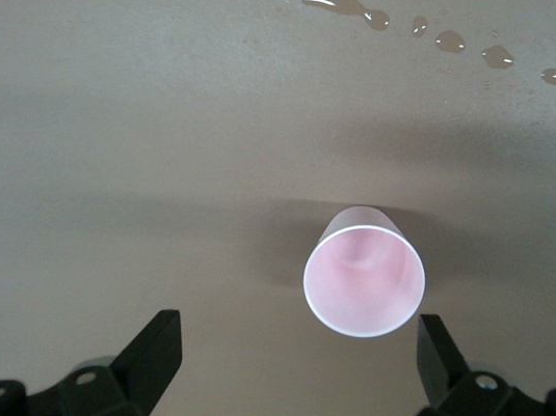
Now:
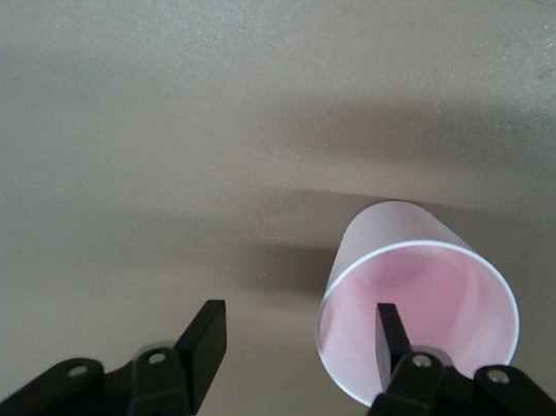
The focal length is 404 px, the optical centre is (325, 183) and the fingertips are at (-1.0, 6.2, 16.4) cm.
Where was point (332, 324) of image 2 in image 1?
[314, 279]
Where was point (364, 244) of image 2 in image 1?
[333, 231]
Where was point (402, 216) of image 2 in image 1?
[362, 215]
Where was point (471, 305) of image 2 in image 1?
[396, 275]
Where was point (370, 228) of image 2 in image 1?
[340, 223]
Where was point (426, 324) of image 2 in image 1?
[371, 290]
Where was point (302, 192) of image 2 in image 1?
[298, 202]
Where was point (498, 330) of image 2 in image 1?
[410, 295]
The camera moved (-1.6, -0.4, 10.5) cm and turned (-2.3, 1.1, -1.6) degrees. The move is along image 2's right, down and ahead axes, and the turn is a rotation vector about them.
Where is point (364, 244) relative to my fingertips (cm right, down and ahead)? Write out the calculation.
Match in image 1: (333, 231)
Lens distortion: small
Corrected for the turn = (333, 231) rotated by (2.3, -1.1, 1.6) degrees = (324, 215)
Shift in x = 324 - 364 = -40 px
Pixels from centre = 324 - 325 = -1 px
Depth = (focal length * move right - pixels from centre * move ahead) / shift = (404 * (-1.6) - (-1) * 10.5) / (-40) = (-646.4 - (-10.5)) / (-40) = -635.9 / (-40) = 15.9 cm
Right of the camera = (x - centre x) * depth / focal length = (364 - 325) * 15.9 / 404 = 1.5 cm
Down from the camera = (y - centre y) * depth / focal length = (244 - 183) * 15.9 / 404 = 2.4 cm
From the fingertips = (right, down, depth) - fingertips = (1.5, 2.4, 15.9) - (-1.0, 6.2, 16.4) = (2.5, -3.8, -0.5) cm
Would closing now pinch that exact spot? no
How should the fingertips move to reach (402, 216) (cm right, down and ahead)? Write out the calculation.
Match in image 1: (362, 215)
Lens distortion: small
Corrected for the turn = (362, 215) rotated by (2.3, -1.1, 1.6) degrees = (353, 200)
Shift in x = 353 - 402 = -49 px
Pixels from centre = 353 - 325 = 28 px
Depth = (focal length * move right - pixels from centre * move ahead) / shift = (404 * (-1.6) - 28 * 10.5) / (-49) = (-646.4 - 294) / (-49) = -940.4 / (-49) = 19.2 cm
Right of the camera = (x - centre x) * depth / focal length = (402 - 325) * 19.2 / 404 = 3.7 cm
Down from the camera = (y - centre y) * depth / focal length = (216 - 183) * 19.2 / 404 = 1.6 cm
From the fingertips = (right, down, depth) - fingertips = (3.7, 1.6, 19.2) - (-1.0, 6.2, 16.4) = (4.7, -4.6, 2.8) cm
Would closing now pinch that exact spot? no
